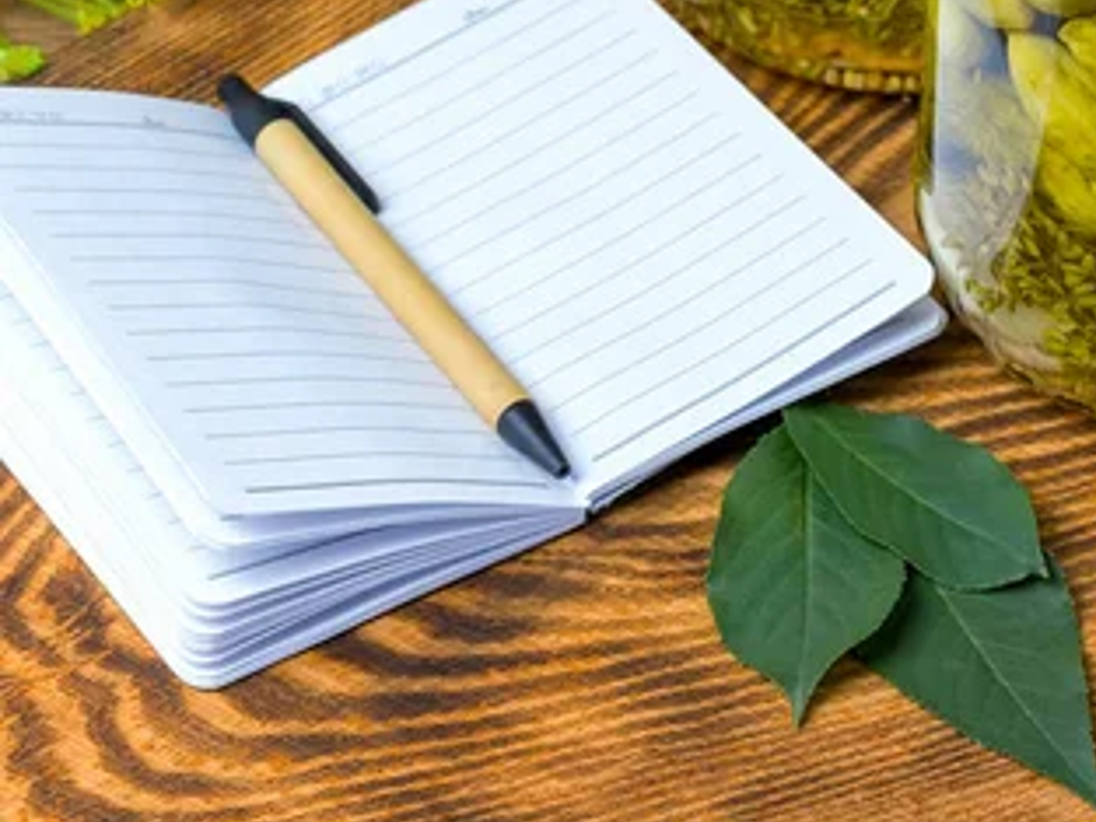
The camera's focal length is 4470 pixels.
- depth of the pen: 95.2 centimetres
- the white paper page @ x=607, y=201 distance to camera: 98.2 centimetres
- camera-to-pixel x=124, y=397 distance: 89.6 centimetres
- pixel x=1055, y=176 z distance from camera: 88.8 centimetres
